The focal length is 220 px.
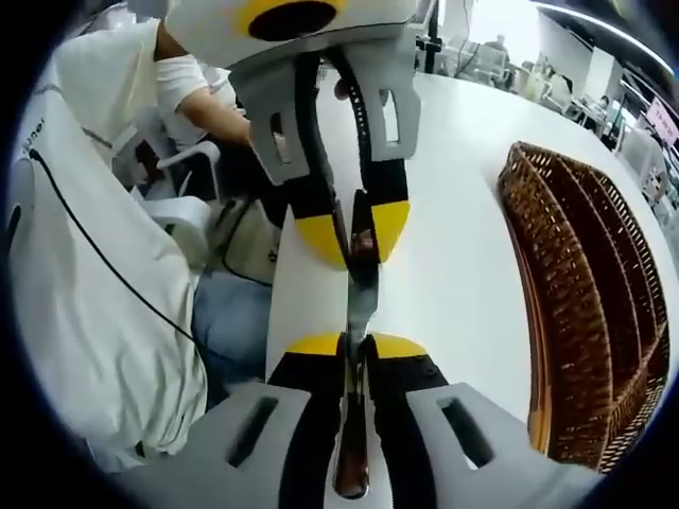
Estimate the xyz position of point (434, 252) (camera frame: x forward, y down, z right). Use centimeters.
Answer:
(15.5, 1.2, 6.0)

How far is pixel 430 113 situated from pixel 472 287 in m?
0.279

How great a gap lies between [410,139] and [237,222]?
1.156m

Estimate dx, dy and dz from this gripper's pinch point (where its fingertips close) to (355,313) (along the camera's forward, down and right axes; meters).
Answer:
(0.002, -0.009, -0.008)

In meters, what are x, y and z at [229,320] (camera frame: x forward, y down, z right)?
(0.308, 0.138, -0.198)

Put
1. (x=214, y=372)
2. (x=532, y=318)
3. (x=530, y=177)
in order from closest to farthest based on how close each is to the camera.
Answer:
(x=532, y=318)
(x=530, y=177)
(x=214, y=372)

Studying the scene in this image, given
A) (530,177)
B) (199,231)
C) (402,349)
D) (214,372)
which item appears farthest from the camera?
(199,231)

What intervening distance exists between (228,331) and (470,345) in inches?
13.32

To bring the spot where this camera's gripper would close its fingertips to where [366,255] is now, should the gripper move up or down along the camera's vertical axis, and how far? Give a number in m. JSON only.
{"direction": "up", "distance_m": 0.043}

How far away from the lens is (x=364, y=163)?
0.101m

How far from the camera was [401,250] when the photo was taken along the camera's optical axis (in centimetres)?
15.7

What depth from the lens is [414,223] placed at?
6.73 inches

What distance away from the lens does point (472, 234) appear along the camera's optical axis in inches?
6.47

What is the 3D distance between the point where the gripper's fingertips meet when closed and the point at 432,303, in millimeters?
43

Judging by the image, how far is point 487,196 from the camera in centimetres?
19.0

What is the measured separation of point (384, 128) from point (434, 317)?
0.368ft

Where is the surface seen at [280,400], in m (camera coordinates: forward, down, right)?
(0.052, 0.050, -0.021)

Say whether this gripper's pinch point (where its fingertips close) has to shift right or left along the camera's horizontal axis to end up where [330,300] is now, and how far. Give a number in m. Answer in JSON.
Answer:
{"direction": "left", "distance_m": 0.024}

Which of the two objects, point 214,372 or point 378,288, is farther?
point 214,372

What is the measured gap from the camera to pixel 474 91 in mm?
418

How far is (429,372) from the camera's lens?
0.067 metres

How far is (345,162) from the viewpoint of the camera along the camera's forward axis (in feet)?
0.705

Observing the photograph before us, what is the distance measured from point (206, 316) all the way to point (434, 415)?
1.221 feet

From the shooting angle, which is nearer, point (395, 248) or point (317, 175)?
point (317, 175)

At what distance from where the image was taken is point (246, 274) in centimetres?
91.0

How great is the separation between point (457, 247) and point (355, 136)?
17.1 cm

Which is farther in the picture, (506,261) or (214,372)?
(214,372)
